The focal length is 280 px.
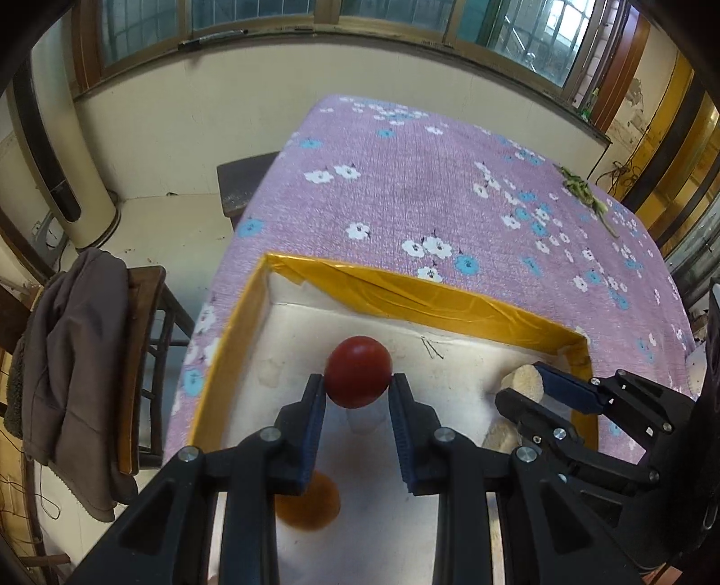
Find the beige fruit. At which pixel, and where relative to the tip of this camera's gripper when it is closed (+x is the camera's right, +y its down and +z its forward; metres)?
[522,383], offset (0.099, 0.008, 0.008)

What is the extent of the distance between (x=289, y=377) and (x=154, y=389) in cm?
51.6

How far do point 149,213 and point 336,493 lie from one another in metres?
1.688

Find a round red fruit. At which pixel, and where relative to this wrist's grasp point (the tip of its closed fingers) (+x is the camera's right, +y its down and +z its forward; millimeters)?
[357, 376], offset (1, -8, -22)

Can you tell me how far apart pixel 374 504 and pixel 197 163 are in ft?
4.934

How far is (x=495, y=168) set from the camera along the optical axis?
1.051 ft

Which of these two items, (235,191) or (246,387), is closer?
(246,387)

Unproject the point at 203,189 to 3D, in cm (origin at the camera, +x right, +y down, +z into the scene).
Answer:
(-82.1, -65.2, 123.4)

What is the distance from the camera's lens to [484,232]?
0.798ft

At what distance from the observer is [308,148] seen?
0.271m

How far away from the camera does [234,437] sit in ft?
0.404

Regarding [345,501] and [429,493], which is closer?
[429,493]

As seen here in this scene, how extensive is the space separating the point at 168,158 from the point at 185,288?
732mm

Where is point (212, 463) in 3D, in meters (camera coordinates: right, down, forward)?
(-0.044, 0.047, 0.068)

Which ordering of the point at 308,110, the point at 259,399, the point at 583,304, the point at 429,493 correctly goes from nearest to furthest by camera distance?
the point at 429,493 < the point at 259,399 < the point at 583,304 < the point at 308,110

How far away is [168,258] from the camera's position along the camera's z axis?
1055 millimetres

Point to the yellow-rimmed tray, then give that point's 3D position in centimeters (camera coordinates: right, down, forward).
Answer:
[405, 297], at (2.8, -0.7, 15.2)

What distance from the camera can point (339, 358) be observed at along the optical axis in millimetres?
112

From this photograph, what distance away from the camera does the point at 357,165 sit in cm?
26.4

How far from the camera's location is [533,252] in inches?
9.62

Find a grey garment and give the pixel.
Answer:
(76, 360)
